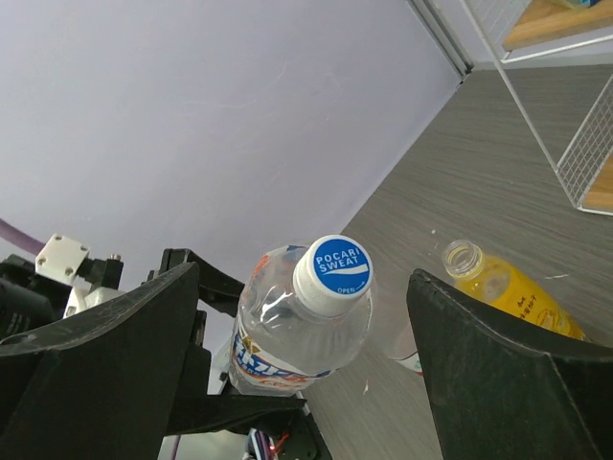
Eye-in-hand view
the uncapped yellow-orange juice bottle at x=498, y=287 / pixel x=246, y=349 distance - 8 in
measured distance pixel x=160, y=385 to pixel x=255, y=395 - 6 in
the uncapped yellow-orange juice bottle at x=498, y=287 observed depth - 11 in
3D dist pixel x=42, y=318 to pixel x=497, y=401 - 10 in
